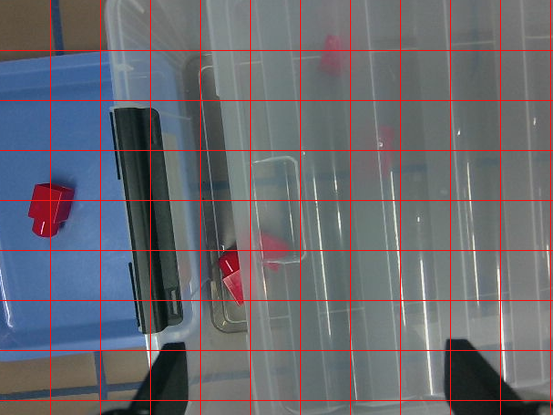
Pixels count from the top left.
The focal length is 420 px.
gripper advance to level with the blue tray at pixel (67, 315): 13 inches
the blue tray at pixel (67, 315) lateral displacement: Left 10 inches
